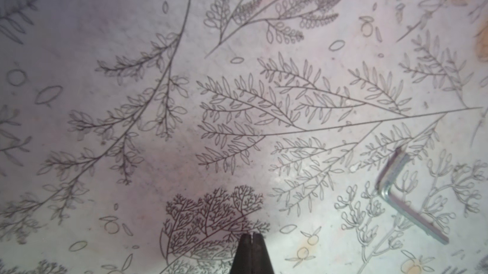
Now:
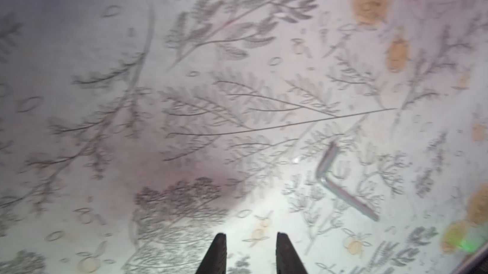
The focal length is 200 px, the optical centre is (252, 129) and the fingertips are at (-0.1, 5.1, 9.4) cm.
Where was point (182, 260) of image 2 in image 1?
out of view
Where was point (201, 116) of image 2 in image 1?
[244, 113]
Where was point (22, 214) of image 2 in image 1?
[42, 220]
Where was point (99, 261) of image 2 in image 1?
out of view
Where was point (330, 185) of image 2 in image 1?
[392, 200]
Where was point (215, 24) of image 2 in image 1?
out of view
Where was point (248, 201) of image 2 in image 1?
[294, 214]
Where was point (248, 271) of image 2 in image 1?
out of view
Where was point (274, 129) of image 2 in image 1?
[330, 130]
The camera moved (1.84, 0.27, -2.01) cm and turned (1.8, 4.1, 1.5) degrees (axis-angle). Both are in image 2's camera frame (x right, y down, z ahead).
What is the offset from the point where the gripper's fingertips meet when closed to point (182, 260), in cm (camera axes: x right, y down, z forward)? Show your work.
In image 1: out of view, so can't triangulate
Depth ~ 12.0 cm
Right of the camera ~ -4.2 cm
Down from the camera ~ 7.4 cm
Offset = (right, down, depth) - fingertips = (-4.2, 7.4, 12.0) - (-0.1, 5.1, 9.4) = (-4.1, 2.3, 2.6) cm
Between the fingers? no
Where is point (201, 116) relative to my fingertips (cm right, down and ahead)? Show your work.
In image 1: (244, 113)
Lens distortion: small
Without the rotation = (244, 113) rotated by (-1.8, -4.1, -1.5) degrees = (229, 120)
Parallax in x = 229 - 201 = 28 px
Pixels from centre = 229 - 252 = -23 px
Depth = (focal length * move right - pixels from centre * move ahead) / parallax = (200 * 1.84 - (-23) * (-2.01)) / 28 = (368 - 46.23) / 28 = 321.77 / 28 = 11.5 cm
Right of the camera = (x - centre x) * depth / focal length = (201 - 252) * 11.5 / 200 = -2.9 cm
Down from the camera = (y - centre y) * depth / focal length = (116 - 129) * 11.5 / 200 = -0.7 cm
Offset = (right, down, depth) - fingertips = (-2.9, -0.7, 11.5) - (-0.1, 5.1, 9.4) = (-2.8, -5.8, 2.1) cm
Between the fingers? no
